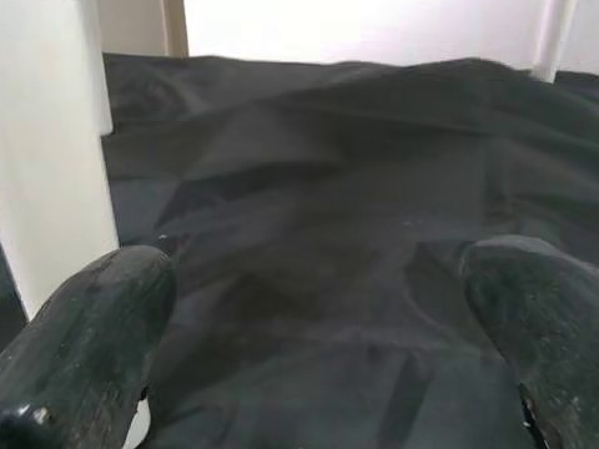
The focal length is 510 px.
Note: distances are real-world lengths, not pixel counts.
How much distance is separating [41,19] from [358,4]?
55.7 cm

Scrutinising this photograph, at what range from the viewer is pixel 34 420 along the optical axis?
0.057 m

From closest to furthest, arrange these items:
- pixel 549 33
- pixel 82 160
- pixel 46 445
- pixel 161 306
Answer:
pixel 46 445, pixel 161 306, pixel 82 160, pixel 549 33

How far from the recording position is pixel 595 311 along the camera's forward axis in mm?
72

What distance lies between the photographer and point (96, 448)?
6.5cm

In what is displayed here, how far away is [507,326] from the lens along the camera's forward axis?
0.283 feet

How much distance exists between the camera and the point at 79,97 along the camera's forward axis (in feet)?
0.434

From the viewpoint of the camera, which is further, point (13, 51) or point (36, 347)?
point (13, 51)

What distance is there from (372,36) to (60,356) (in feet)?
2.048

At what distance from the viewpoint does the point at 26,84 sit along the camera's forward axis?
122 millimetres

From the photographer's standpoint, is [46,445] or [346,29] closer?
[46,445]

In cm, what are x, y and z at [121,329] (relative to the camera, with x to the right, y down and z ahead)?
(-2.6, 1.5, 7.2)

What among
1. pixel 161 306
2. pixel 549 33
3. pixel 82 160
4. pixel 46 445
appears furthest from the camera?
pixel 549 33

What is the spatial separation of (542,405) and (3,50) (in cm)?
13.2

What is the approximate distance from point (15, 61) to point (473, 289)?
11.6 centimetres

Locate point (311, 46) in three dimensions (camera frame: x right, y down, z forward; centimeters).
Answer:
(1.4, -22.5, 63.9)

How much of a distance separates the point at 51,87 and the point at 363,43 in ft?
1.822

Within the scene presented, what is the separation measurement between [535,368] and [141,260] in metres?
0.066

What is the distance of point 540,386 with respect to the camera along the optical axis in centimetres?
7.7

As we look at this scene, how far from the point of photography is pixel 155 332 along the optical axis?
8.4 cm

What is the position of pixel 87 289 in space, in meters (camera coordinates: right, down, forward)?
(-0.031, 0.010, 0.074)

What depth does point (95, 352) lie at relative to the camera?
6.6cm
